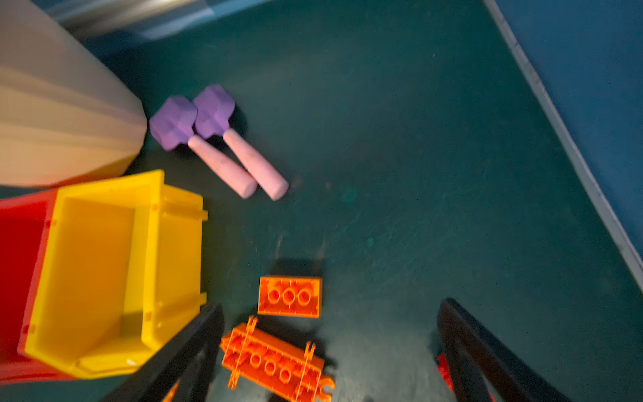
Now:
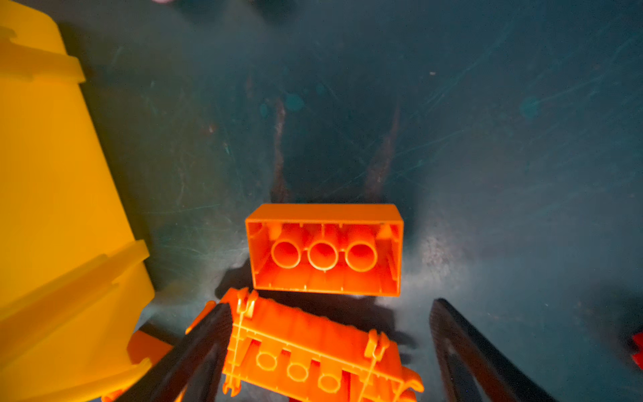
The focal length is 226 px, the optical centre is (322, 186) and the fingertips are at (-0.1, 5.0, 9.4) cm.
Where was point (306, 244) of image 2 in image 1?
[282, 291]
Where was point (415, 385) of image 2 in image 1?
[330, 382]
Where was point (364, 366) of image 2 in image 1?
[303, 360]
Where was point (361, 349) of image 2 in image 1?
[303, 352]
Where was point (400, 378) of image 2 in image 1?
[318, 368]
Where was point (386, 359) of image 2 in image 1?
[314, 358]
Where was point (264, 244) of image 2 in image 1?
[266, 291]
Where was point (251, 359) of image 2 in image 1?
[247, 359]
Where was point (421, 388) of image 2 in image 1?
[333, 385]
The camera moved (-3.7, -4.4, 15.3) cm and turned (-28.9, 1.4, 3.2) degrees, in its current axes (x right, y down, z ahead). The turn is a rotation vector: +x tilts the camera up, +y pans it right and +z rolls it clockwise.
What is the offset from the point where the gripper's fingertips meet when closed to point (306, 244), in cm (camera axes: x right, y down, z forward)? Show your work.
Same point in image 1: (282, 291)
Lens distortion: small, but non-square pixels can throw off triangulation
Depth by eye ~ 9.8 cm
Right of the camera = (x - centre x) * depth / focal length = (306 - 322) * 9.8 / 226 = -0.7 cm
Down from the camera = (y - centre y) * depth / focal length = (244 - 186) * 9.8 / 226 = 2.5 cm
From the fingertips = (right, down, depth) - fingertips = (-0.7, 2.5, 9.8) - (-0.1, 5.0, 9.4) = (-0.6, -2.5, 0.4) cm
Would the fingertips close on that exact spot? no
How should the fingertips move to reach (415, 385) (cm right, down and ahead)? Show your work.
Same point in image 1: (330, 382)
Lens distortion: small
Without the rotation = (330, 382) rotated by (28.9, -1.4, -3.2) degrees = (329, 234)
Disparity in y = 234 - 385 = -151 px
Pixels from centre = 234 - 186 = 48 px
Depth = (focal length * move down - pixels from centre * move ahead) / disparity = (226 * (-4.4) - 48 * 15.3) / (-151) = (-994.4 - 734.4) / (-151) = -1728.8 / (-151) = 11.4 cm
Right of the camera ~ 4.8 cm
Down from the camera ~ 9.4 cm
From the fingertips = (right, down, depth) - fingertips = (4.8, 9.4, 11.4) - (-0.1, 5.0, 9.4) = (4.9, 4.4, 2.0) cm
Would the fingertips close on that exact spot? no
